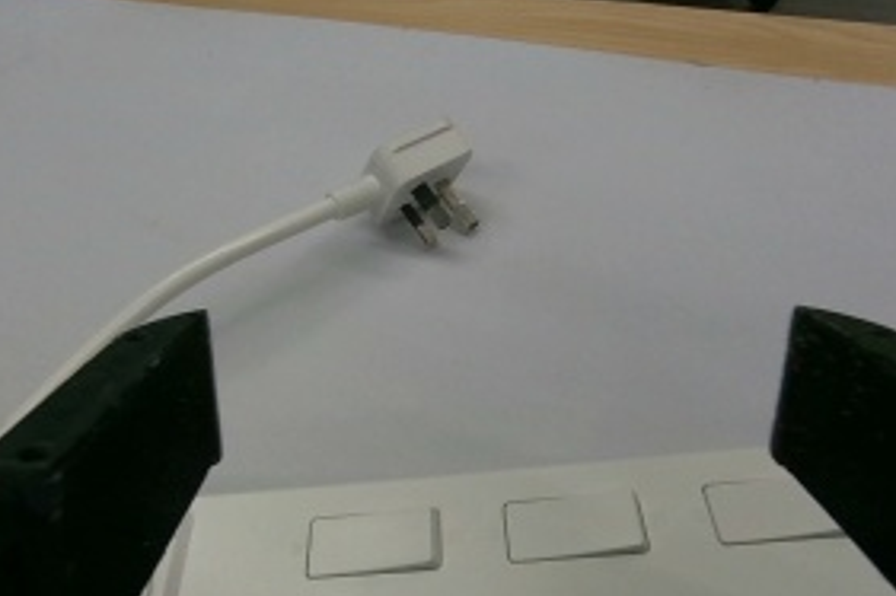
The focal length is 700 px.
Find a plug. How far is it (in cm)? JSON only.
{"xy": [416, 164], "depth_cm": 23.1}
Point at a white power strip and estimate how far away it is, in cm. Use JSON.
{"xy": [664, 568], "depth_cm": 14.0}
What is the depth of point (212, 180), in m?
0.295
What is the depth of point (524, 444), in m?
0.191
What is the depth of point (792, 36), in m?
0.351
